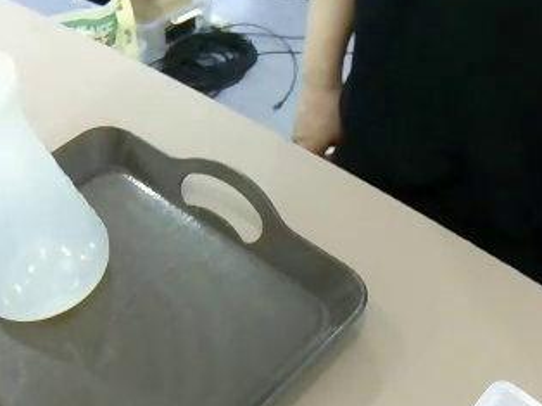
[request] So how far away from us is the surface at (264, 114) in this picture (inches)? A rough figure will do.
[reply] 78in
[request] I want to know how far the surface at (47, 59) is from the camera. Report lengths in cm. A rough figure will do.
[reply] 67cm
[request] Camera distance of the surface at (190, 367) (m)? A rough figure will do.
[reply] 0.39m
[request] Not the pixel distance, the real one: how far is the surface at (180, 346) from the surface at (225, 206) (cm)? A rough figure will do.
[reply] 13cm
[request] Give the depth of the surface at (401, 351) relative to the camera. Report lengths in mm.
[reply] 394mm
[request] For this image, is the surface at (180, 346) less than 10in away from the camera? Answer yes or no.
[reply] no
